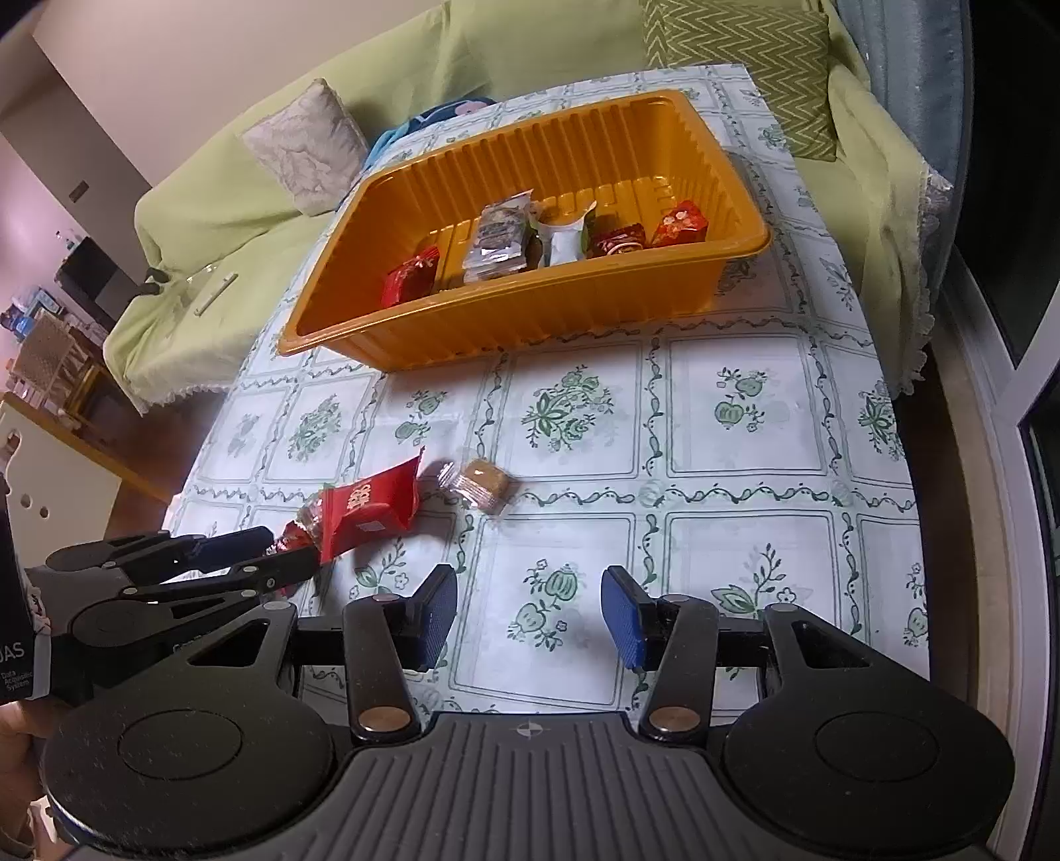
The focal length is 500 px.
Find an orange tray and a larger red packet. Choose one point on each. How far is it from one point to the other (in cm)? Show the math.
Orange tray: pixel (642, 153), depth ≈ 32.2 cm
Larger red packet: pixel (370, 509), depth ≈ 23.0 cm
Difference in the image plane ≈ 30.6 cm
Depth difference = 32.2 - 23.0 = 9.2 cm
Total distance = √(difference in the image plane² + depth difference²) = √(30.6² + 9.2²) = 32.0 cm
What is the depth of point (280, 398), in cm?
35.1
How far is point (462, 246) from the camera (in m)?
0.363
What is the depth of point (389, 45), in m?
0.966
